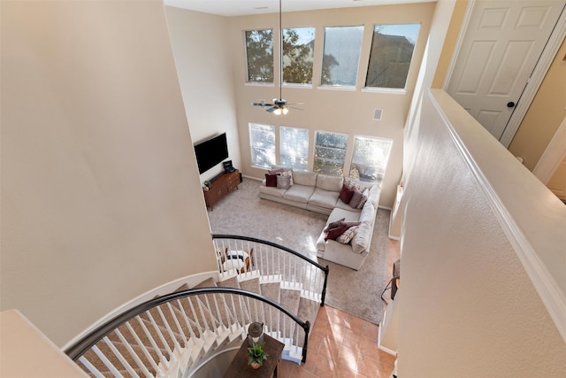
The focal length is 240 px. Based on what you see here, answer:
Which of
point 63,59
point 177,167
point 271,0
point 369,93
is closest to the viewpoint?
point 63,59

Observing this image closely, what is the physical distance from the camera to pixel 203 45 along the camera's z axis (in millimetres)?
5648

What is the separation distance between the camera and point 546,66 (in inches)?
104

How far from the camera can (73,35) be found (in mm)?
1544

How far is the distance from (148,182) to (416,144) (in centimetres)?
338

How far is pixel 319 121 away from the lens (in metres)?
6.41

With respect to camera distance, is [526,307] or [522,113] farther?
[522,113]

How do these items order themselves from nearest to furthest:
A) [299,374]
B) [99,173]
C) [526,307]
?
[526,307]
[99,173]
[299,374]

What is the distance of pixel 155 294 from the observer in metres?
2.68

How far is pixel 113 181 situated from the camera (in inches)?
78.5

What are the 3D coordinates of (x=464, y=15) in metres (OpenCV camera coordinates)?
(2.14, -2.04, 2.80)

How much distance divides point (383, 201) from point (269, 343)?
503 cm

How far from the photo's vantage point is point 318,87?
603cm

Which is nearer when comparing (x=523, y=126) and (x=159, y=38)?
(x=159, y=38)

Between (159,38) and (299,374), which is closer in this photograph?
(159,38)

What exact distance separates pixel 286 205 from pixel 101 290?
4905mm

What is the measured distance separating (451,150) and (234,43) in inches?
261

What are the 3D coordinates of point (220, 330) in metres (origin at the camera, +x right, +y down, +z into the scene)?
(-0.67, 1.52, 2.56)

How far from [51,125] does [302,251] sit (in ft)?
14.8

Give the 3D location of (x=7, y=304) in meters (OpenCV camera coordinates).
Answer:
(-1.74, 0.73, 1.50)

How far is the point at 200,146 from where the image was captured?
19.4 ft

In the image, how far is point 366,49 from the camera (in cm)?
529

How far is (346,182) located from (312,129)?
68.3 inches
